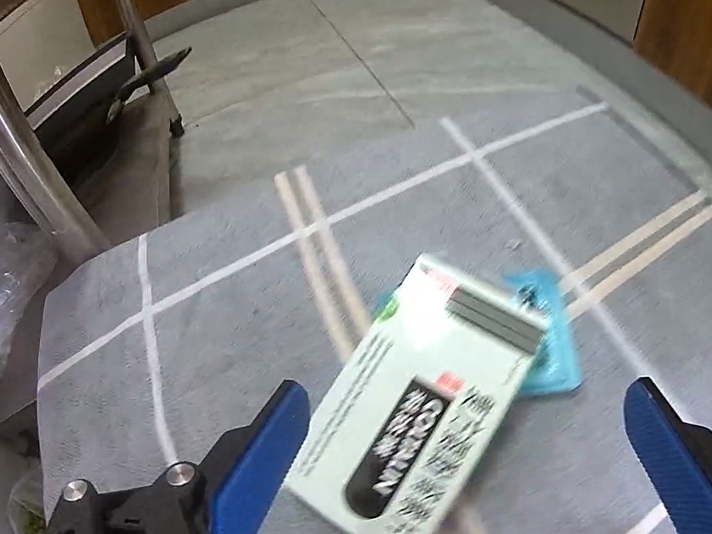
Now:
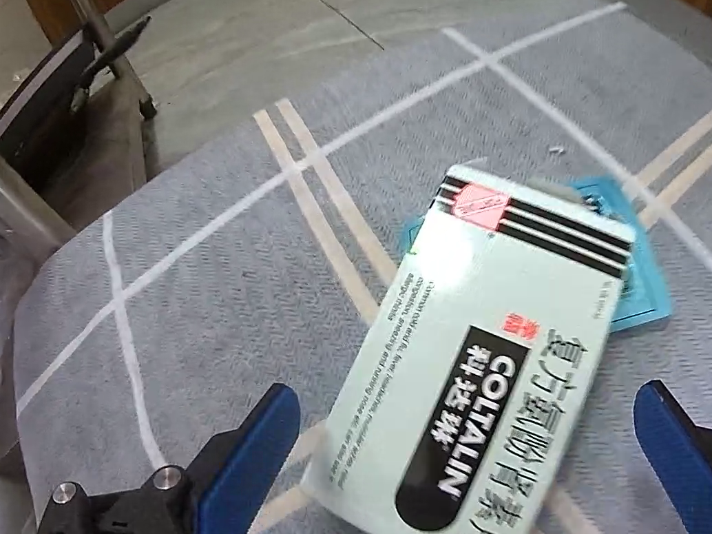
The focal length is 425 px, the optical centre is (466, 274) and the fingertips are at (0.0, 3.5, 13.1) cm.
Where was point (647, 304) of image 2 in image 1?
[559, 377]
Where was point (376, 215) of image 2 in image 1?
[363, 281]
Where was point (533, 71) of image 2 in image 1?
[509, 168]
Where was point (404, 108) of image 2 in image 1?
[397, 192]
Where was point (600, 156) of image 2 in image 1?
[548, 251]
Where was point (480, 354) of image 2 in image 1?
[417, 398]
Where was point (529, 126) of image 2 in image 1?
[495, 220]
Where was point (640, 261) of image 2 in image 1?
[560, 343]
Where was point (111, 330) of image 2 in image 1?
[138, 336]
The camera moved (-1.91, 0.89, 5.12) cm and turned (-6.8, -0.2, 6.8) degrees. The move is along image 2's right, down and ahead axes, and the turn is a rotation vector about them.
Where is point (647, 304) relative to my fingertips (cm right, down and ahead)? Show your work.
Same point in image 1: (559, 377)
Lens distortion: too large to triangulate
Estimated depth ≈ 15.0 cm
Right of the camera ≈ 6.8 cm
Down from the camera ≈ 1.1 cm
From the fingertips = (right, down, depth) − fingertips = (6.8, 1.1, 15.0) − (0.0, 3.5, 13.1) = (6.8, -2.4, 1.9) cm
Would the fingertips close on that exact spot? no
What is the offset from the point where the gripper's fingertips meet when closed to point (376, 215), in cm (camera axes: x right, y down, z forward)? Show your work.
Same point in image 1: (363, 281)
Lens distortion: small
Corrected for the turn = (363, 281) rotated by (6.8, 0.2, -6.8) degrees = (363, 243)
Disparity in y = 243 − 215 = 28 px
Pixels from centre = 243 − 274 = -31 px
Depth = (focal length × move down − pixels from centre × move ahead) ÷ disparity = (425 × 0.89 − (-31) × 5.12) ÷ 28 = (378.25 − (-158.72)) ÷ 28 = 536.97 ÷ 28 = 19.2 cm
Right of the camera ≈ -4.2 cm
Down from the camera ≈ -2.8 cm
From the fingertips = (right, down, depth) − fingertips = (-4.2, -2.8, 19.2) − (0.0, 3.5, 13.1) = (-4.2, -6.3, 6.1) cm
Would the fingertips close on that exact spot? no
